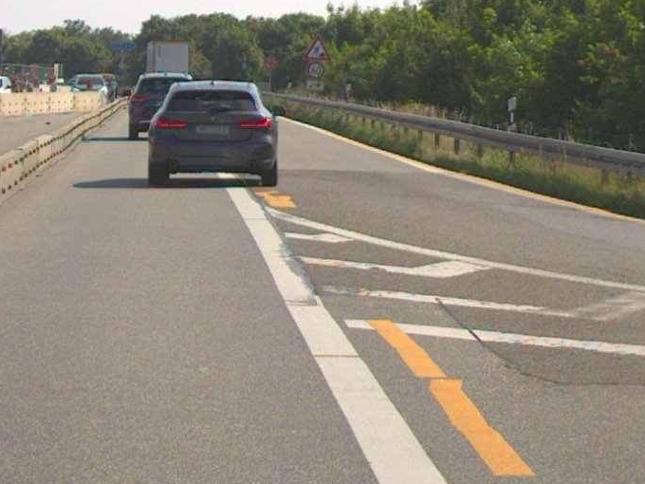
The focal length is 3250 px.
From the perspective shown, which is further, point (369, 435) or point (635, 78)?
point (635, 78)

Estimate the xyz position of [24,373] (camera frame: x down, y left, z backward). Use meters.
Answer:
(0.65, 1.49, -16.25)

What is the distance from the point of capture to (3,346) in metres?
17.6

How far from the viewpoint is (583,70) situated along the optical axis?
3044 inches

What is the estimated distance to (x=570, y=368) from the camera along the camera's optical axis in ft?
55.3

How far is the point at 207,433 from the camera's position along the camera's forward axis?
13605mm

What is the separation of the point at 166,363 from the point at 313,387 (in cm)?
146

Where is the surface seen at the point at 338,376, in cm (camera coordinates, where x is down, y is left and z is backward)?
(66, -8, -1620)

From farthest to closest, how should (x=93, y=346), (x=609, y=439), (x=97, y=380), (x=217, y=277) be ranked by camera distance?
(x=217, y=277) → (x=93, y=346) → (x=97, y=380) → (x=609, y=439)

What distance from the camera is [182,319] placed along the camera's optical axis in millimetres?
19861

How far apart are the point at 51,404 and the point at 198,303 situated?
6.58 metres

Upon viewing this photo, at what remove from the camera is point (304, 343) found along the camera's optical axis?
60.4ft

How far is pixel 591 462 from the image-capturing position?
12785 millimetres

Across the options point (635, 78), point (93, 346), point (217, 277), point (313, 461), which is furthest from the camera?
point (635, 78)

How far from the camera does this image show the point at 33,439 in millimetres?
13296

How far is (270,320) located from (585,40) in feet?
190

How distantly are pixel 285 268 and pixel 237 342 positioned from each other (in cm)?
704

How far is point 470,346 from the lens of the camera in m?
18.0

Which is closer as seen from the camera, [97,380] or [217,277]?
[97,380]

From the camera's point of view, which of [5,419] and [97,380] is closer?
[5,419]

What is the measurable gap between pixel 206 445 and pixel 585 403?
2376 millimetres

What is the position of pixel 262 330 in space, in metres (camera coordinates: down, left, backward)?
(0.52, 0.35, -19.05)

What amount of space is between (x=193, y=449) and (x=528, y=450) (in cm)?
135
